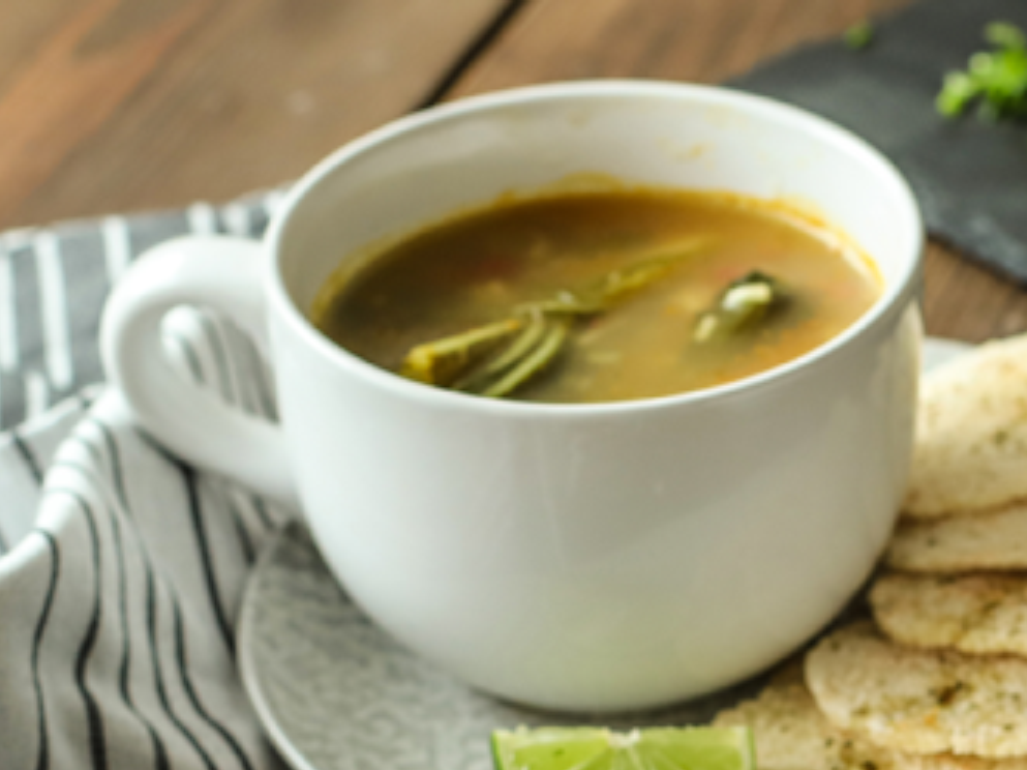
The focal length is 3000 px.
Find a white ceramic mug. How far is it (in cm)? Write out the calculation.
Location: (563, 485)
Opposite edges: (103, 343), (904, 461)
Size in the image = sqrt((904 - 103)**2 + (461 - 343)**2) = 810 px
Actual size ~ 14.3 cm
Distance = focal length * actual size / size in the image = 3000 * 14.3 / 810 = 53.0 cm
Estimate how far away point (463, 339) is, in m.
0.55
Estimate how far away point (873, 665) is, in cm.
54.9
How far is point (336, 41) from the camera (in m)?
0.79
